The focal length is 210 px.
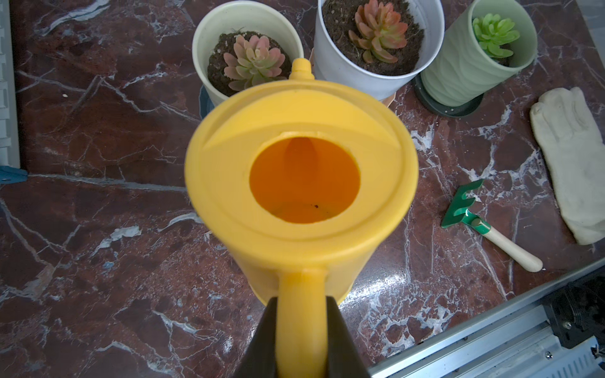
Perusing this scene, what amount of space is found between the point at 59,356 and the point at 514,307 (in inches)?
23.08

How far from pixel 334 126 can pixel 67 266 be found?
12.99 inches

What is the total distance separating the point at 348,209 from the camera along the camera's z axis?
0.236ft

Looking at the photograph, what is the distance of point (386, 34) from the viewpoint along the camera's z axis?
220 millimetres

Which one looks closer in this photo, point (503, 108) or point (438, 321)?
point (438, 321)

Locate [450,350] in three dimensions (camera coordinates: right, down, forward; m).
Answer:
(0.207, 0.211, 0.293)

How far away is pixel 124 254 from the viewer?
9.74 inches

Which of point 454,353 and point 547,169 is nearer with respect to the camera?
point 454,353

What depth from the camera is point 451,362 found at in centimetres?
29.1

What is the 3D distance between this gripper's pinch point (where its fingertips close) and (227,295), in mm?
200

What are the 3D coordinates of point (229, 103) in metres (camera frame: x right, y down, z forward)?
(-0.031, -0.034, 0.093)

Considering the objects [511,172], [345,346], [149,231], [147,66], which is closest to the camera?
[345,346]

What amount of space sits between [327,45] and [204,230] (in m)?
0.238

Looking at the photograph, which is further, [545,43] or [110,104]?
[545,43]

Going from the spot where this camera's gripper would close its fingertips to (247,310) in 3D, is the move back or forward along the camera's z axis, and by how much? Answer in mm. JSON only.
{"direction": "forward", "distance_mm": 165}

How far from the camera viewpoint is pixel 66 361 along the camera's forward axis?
0.225 metres

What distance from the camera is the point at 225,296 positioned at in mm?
258

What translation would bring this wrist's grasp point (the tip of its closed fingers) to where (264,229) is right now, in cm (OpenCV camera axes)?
(-1.2, -3.8, -2.9)

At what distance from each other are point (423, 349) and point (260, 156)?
0.348 m

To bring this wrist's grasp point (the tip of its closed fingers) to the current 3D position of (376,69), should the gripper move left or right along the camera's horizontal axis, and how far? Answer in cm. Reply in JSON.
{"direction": "right", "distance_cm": 8.1}

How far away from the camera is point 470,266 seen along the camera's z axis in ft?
1.039

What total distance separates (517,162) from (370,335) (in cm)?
36.3

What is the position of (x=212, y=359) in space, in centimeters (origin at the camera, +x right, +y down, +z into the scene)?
(-10.3, 18.7, 24.7)

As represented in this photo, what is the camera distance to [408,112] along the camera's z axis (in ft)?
1.106

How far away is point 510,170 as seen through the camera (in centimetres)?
35.5

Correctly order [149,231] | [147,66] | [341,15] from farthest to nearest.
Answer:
1. [147,66]
2. [149,231]
3. [341,15]

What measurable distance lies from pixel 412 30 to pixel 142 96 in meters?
0.338
